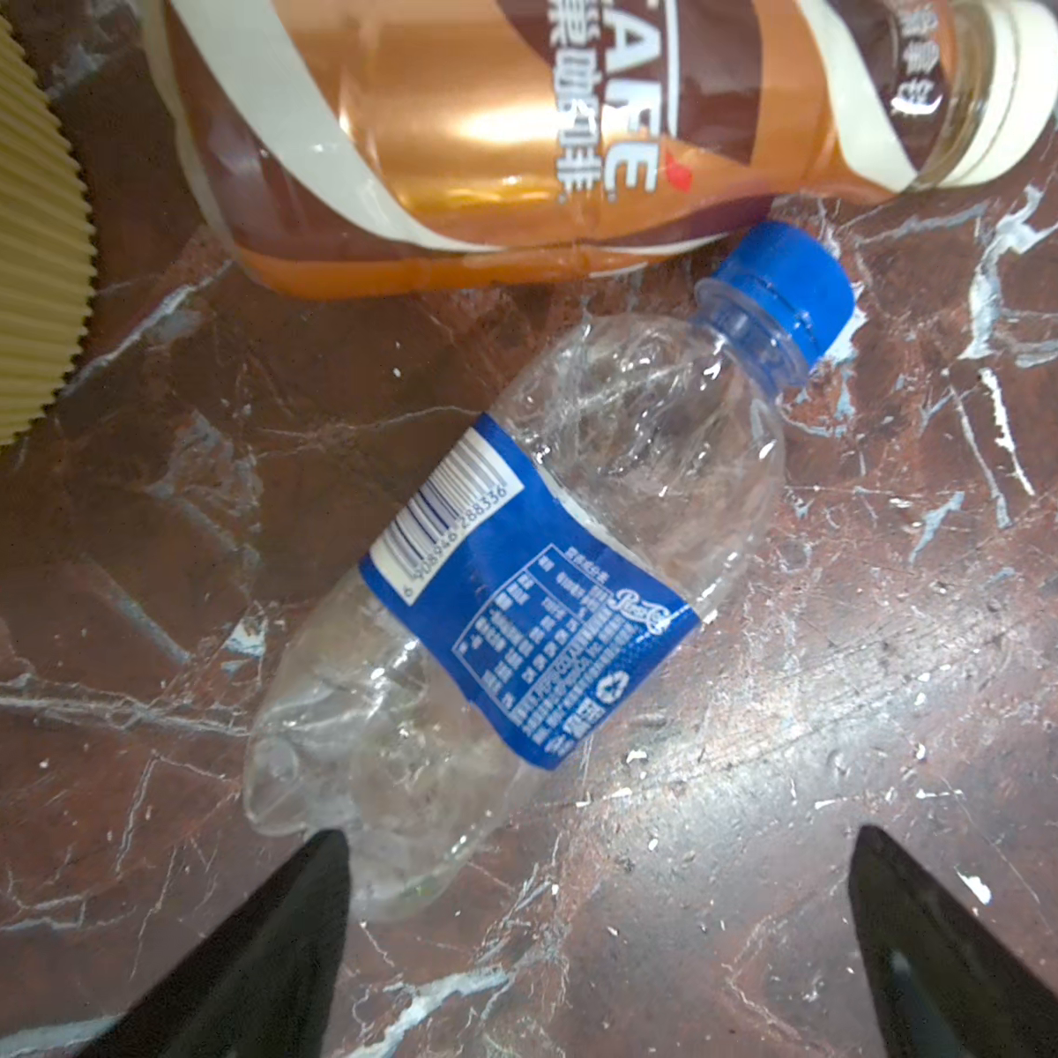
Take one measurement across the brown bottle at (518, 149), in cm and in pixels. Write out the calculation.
Physical size ~ 16.2 cm
Opposite edges: (180, 149), (1028, 149)
Apparent size = 1028 - 180 = 848 px
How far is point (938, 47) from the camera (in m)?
0.113
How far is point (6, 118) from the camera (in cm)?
12.4
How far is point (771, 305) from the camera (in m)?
0.124
